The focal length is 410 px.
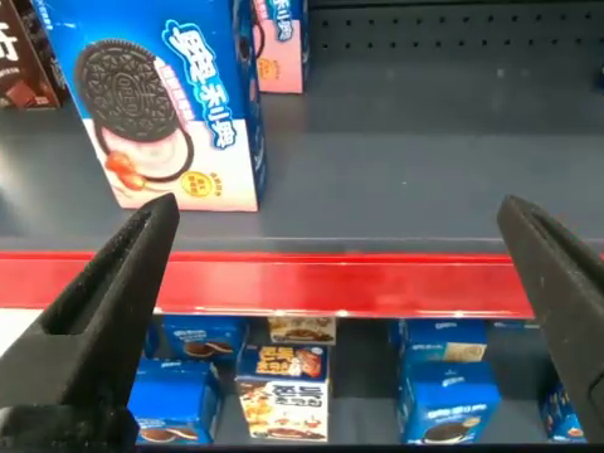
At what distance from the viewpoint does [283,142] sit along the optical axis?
1.123ft

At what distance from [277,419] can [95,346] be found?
0.508m

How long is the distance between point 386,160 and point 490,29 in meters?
0.242

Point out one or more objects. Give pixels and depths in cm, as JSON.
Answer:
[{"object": "blue box", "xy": [166, 102], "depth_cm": 22.5}]

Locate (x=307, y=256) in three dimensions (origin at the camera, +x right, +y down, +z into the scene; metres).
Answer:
(0.004, 0.018, 0.258)

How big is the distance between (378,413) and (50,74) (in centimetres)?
55.3

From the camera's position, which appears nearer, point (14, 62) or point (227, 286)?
point (227, 286)

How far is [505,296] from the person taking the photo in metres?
0.255

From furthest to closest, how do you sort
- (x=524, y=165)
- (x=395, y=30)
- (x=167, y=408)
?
(x=167, y=408), (x=395, y=30), (x=524, y=165)

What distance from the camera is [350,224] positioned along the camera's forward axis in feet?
0.887

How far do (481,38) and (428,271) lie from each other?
0.324 m

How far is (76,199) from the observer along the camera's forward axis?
0.978 feet

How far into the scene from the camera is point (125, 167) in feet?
0.858

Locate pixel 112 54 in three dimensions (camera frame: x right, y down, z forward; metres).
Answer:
(-0.095, -0.087, 0.209)

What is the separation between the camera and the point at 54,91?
15.62 inches

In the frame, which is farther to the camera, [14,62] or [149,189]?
[14,62]

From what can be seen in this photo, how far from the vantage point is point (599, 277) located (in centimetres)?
8.9

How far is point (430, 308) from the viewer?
260mm
